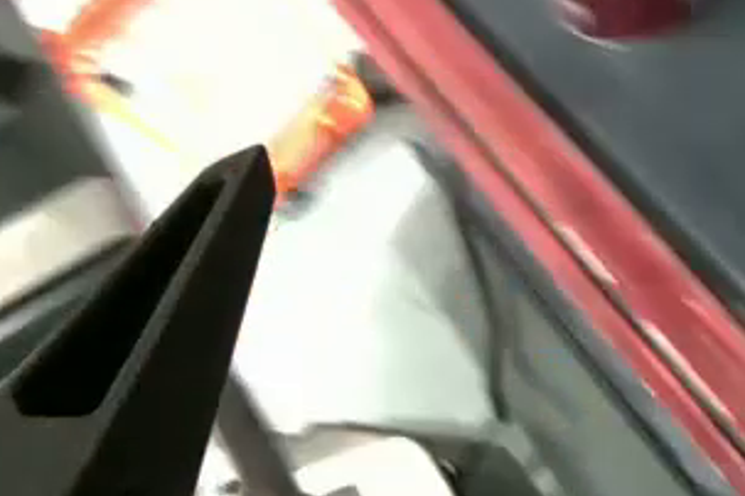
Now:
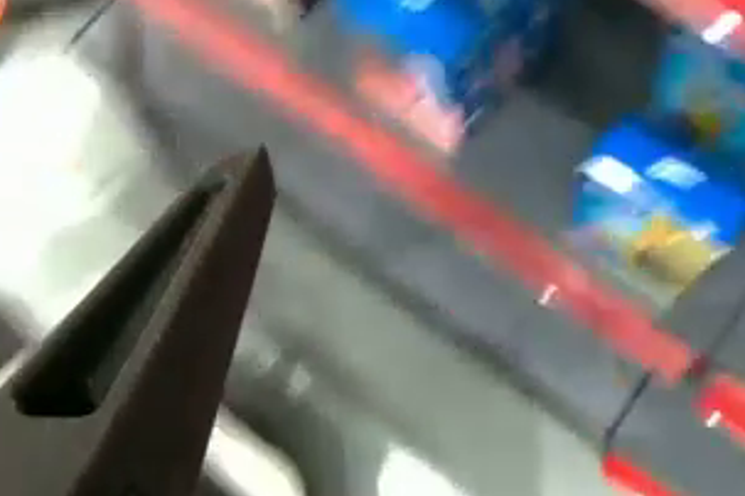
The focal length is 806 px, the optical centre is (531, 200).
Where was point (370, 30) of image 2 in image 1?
hidden
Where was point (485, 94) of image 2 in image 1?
out of view
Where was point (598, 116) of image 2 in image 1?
out of view
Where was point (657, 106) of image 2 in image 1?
out of view
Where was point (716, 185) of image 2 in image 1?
out of view
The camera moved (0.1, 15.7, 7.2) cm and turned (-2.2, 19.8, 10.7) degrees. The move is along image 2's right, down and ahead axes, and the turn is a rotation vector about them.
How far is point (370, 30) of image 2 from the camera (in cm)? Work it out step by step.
Match in image 1: hidden, so can't triangulate
Estimated depth ≈ 49.3 cm
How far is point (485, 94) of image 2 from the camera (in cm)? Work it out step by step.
Match in image 1: out of view, so can't triangulate
Estimated depth ≈ 54.8 cm
